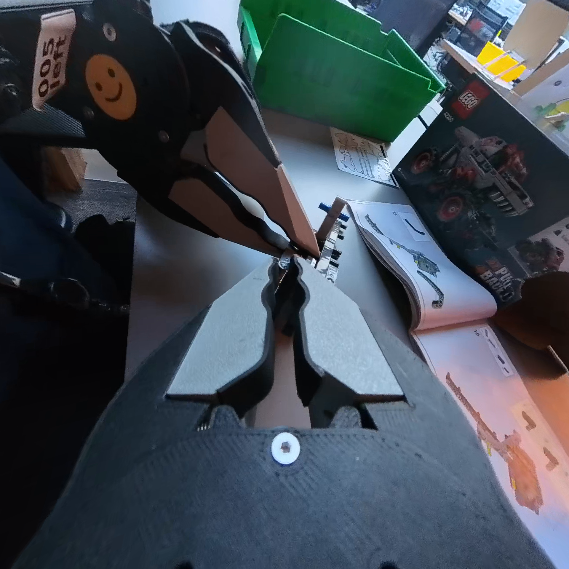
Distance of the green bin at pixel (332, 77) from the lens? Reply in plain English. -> Somewhere near 0.333 m.
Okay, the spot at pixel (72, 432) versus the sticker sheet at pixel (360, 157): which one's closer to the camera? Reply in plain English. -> The spot at pixel (72, 432) is closest.
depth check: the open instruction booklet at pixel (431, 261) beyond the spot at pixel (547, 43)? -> no
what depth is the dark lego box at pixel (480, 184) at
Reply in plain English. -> Its depth is about 0.290 m.
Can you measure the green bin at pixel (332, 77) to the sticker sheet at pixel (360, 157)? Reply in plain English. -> ~0.114 m
